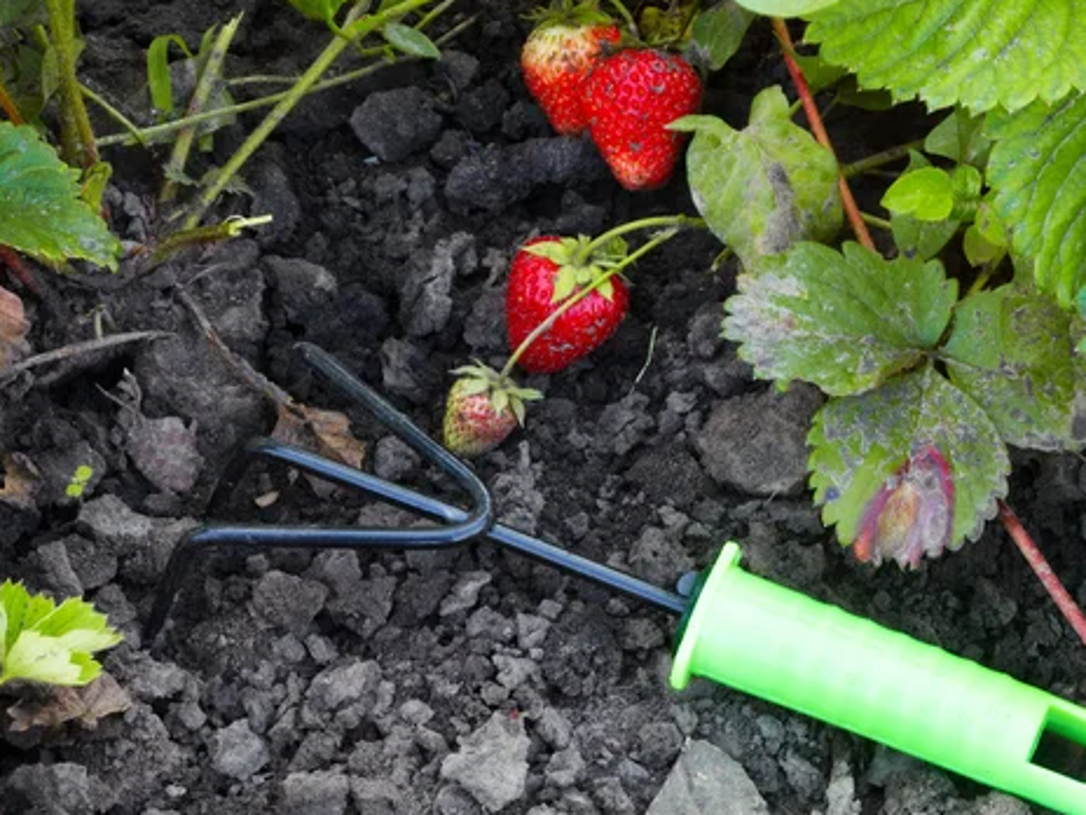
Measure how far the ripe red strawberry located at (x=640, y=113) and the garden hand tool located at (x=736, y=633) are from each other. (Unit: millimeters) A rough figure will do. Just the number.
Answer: 169
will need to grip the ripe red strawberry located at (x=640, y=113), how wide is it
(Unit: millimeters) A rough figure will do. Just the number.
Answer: 30
